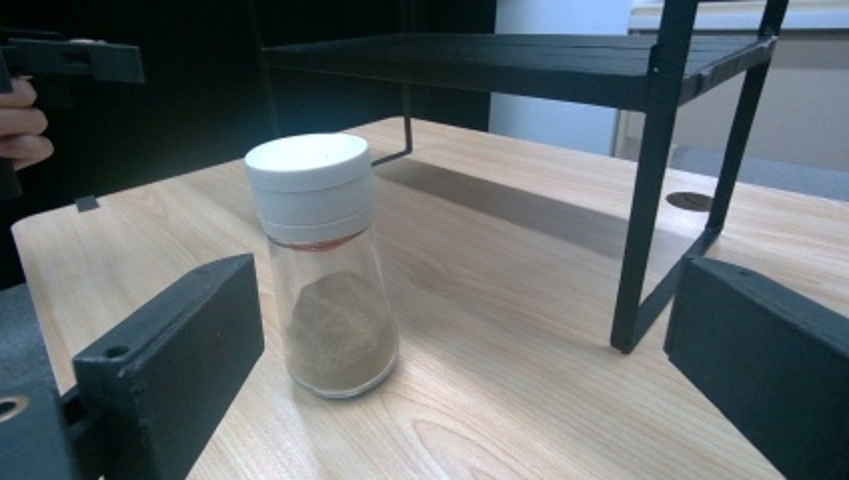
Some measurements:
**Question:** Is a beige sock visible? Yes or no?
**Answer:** No

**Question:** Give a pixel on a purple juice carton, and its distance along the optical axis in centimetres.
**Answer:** Not visible

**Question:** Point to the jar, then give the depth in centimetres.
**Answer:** <325, 267>, 20.5 centimeters

